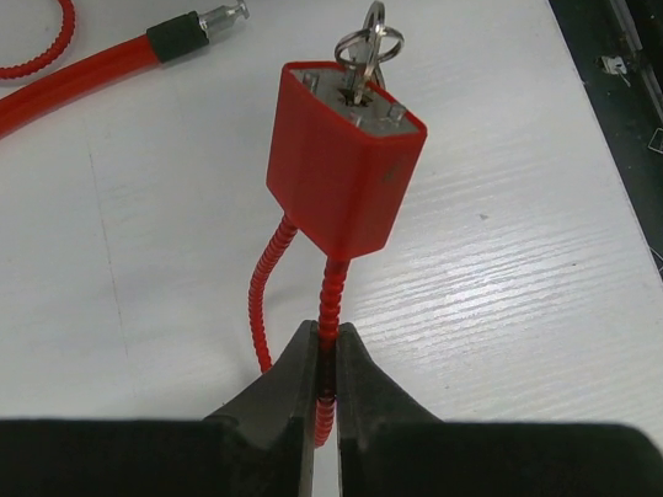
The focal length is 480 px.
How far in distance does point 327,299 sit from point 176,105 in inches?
6.47

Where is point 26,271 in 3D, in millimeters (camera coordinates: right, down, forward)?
(-142, 11, 222)

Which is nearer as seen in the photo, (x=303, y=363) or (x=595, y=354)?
(x=303, y=363)

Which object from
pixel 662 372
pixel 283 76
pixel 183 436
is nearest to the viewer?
pixel 183 436

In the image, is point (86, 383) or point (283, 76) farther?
point (86, 383)

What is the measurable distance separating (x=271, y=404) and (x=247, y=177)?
15.9cm

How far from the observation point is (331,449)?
19.8 cm

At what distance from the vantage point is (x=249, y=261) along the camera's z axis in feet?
0.715

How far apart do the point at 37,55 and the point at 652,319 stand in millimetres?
321

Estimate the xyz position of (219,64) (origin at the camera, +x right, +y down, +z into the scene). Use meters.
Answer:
(-0.055, -0.091, 0.241)

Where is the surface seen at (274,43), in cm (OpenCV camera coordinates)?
(-2.8, -10.2, 24.3)

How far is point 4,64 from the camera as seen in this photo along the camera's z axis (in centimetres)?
24.7

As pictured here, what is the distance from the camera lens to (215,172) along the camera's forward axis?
9.00 inches

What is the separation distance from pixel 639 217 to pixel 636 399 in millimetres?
89

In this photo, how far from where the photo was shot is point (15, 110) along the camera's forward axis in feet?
0.762

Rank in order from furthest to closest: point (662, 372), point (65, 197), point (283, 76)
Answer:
point (65, 197) → point (662, 372) → point (283, 76)

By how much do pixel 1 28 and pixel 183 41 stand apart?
10.3 centimetres

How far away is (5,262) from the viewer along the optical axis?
0.223 m

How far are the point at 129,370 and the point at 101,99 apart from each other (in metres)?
0.134

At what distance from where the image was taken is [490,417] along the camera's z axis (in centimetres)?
19.9

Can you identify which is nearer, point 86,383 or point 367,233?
point 367,233

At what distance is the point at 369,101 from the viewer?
0.097 metres

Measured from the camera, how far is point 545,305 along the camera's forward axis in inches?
8.22
